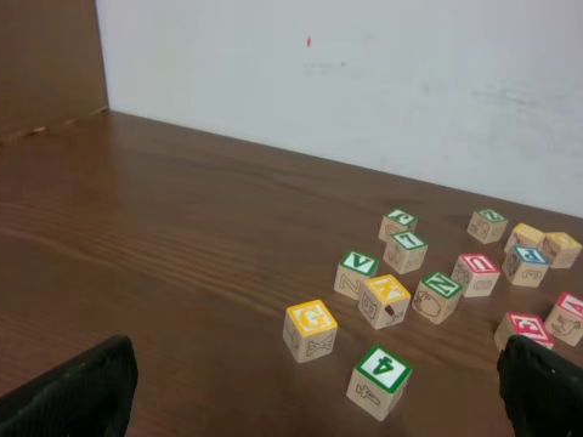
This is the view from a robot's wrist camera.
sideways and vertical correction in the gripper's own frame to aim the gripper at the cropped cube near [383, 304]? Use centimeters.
Right: 5.5 centimeters, down: 12.8 centimeters.
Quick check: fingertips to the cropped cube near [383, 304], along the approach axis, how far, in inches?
Roughly 7.2 inches.
